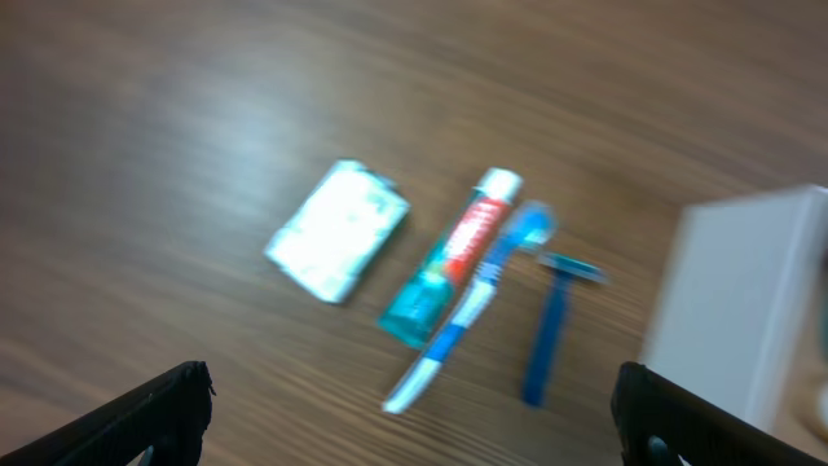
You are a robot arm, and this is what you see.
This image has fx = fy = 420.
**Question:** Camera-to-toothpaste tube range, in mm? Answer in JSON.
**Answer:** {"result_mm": 302}

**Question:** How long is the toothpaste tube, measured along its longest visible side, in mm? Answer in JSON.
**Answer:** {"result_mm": 145}

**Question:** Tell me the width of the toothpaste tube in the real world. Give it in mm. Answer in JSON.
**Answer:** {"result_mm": 30}

